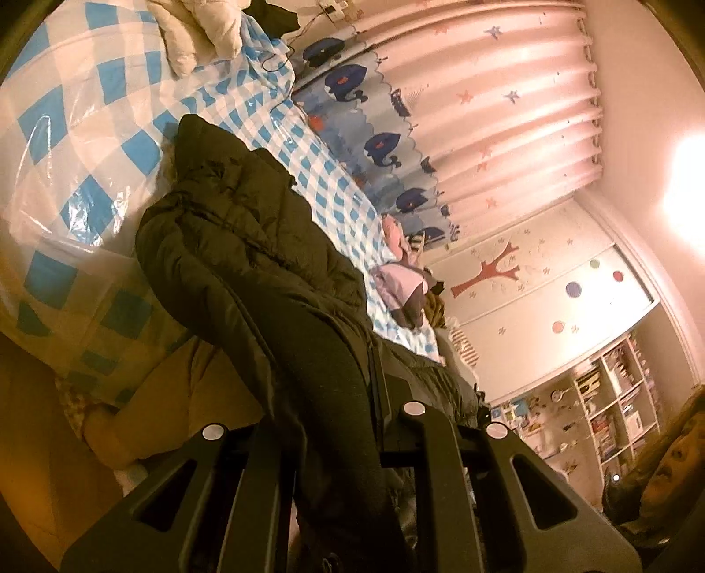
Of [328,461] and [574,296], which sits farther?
[574,296]

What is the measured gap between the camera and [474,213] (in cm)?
178.1

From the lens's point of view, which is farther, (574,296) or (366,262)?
(574,296)

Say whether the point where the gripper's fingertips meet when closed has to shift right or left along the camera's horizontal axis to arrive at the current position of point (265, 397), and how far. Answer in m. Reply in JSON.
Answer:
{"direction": "left", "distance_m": 0.026}

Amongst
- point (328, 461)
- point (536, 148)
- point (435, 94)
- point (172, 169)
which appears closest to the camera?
point (328, 461)

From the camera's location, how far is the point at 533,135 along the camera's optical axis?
1248mm

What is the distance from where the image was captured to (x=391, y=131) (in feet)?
4.158

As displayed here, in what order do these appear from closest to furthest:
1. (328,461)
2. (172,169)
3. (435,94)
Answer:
(328,461) → (172,169) → (435,94)

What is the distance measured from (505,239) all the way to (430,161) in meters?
1.030

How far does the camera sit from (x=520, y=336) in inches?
63.49

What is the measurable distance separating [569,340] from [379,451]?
6.630ft

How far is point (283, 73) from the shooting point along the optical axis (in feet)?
2.324

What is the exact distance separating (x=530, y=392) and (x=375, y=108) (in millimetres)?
2036

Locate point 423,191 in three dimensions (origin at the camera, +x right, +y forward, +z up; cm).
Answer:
(45.2, 157.7, 60.3)

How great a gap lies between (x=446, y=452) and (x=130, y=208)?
11.64 inches

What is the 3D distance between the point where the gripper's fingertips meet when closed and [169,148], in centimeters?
35.2

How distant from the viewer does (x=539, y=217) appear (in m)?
1.876

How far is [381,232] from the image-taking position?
142.8 cm

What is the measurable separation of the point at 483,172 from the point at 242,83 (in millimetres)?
1487

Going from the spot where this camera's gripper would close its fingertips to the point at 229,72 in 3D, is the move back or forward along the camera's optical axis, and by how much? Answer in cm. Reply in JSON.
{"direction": "forward", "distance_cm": 32.1}

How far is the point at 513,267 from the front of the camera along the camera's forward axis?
184.7 centimetres

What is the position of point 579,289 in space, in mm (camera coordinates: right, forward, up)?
(1691, 1487, -4)

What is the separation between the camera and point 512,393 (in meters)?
1.483

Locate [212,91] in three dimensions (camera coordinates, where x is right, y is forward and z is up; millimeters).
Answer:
(-307, 430, 437)

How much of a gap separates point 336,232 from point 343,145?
670mm

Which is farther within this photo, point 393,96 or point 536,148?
point 536,148

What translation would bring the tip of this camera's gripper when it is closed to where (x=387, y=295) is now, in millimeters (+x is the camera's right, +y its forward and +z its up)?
(151, 981, 9)
